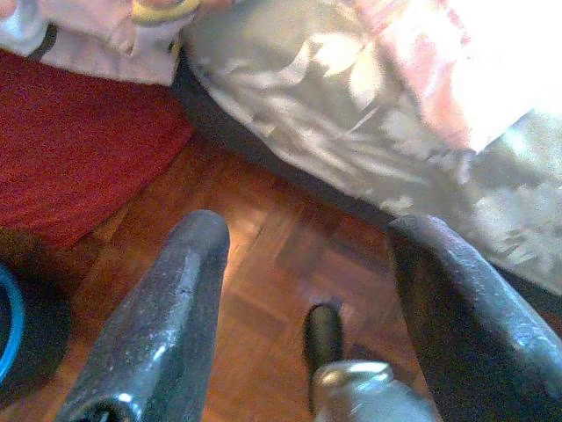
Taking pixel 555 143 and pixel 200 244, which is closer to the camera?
pixel 200 244

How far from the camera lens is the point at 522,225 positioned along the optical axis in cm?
35.1

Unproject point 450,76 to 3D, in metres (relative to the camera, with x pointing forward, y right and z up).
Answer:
(0.261, 0.127, 0.099)

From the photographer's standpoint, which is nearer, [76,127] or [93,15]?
[93,15]

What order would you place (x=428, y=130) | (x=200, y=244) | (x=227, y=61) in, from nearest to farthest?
(x=200, y=244), (x=428, y=130), (x=227, y=61)

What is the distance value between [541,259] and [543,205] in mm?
97

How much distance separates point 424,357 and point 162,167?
67.0 centimetres

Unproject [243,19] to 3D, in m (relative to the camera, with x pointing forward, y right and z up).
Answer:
(0.311, -0.032, 0.167)

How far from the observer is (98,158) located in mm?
564

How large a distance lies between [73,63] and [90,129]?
0.163 metres

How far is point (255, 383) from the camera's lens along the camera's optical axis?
2.102 feet

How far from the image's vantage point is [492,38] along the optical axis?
252mm

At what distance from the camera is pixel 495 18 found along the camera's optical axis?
251mm

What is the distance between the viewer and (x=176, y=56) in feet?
1.247

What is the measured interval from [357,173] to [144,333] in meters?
0.382

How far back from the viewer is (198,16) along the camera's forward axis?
0.939ft

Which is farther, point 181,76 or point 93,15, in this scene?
point 181,76

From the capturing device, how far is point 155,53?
1.162ft

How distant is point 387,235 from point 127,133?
21.99 inches

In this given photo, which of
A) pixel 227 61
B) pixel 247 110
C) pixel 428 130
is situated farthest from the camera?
pixel 247 110

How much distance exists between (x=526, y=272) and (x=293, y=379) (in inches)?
16.54

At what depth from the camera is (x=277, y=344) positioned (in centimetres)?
65.1

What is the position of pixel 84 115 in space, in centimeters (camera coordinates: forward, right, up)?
(49.1, -27.1, 13.1)
